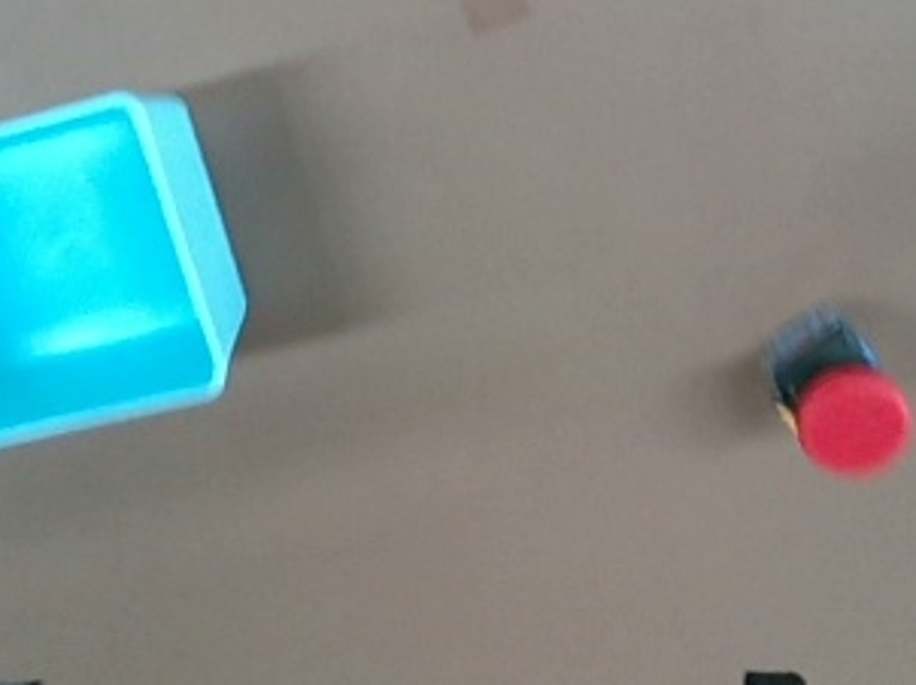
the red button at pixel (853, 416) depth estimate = 404 millimetres.
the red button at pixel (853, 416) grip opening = 38 millimetres.
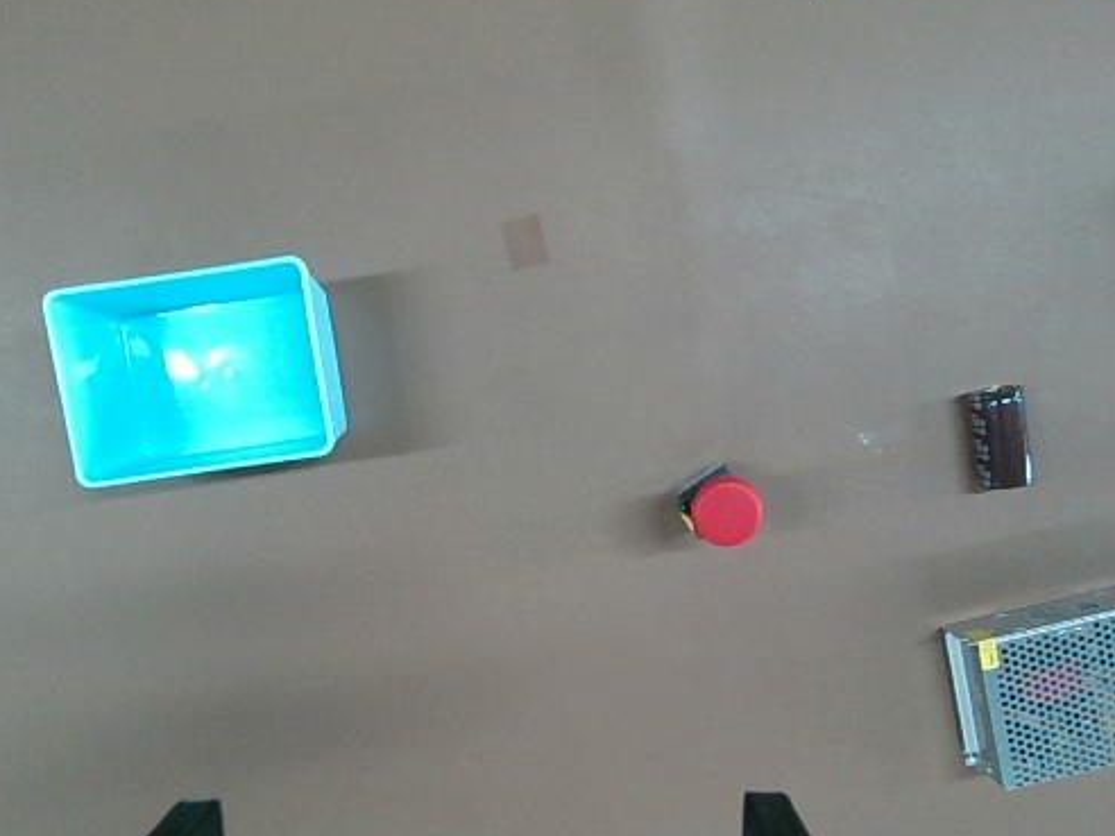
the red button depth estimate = 482 millimetres.
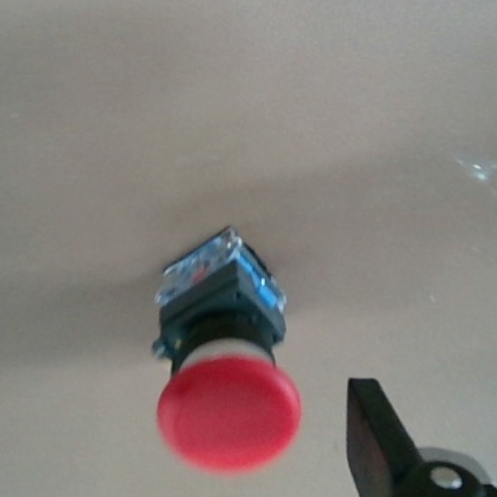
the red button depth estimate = 159 millimetres.
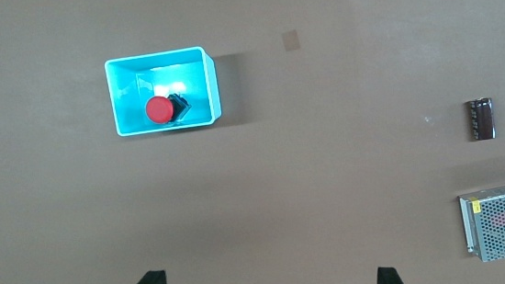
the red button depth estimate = 494 millimetres.
